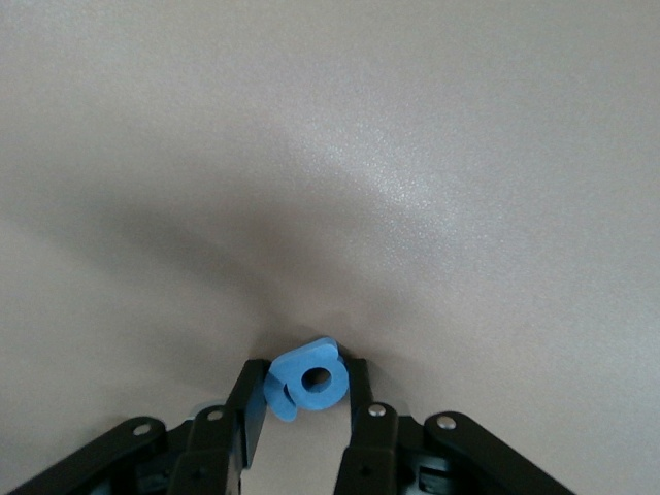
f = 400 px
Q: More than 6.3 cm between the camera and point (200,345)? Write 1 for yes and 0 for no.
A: 1
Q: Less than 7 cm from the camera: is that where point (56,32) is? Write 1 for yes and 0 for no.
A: 0
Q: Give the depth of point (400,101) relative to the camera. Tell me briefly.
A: Depth: 14.6 cm.
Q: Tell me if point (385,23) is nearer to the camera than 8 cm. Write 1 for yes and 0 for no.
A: 0
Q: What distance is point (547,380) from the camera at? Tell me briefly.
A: About 15.9 cm from the camera.
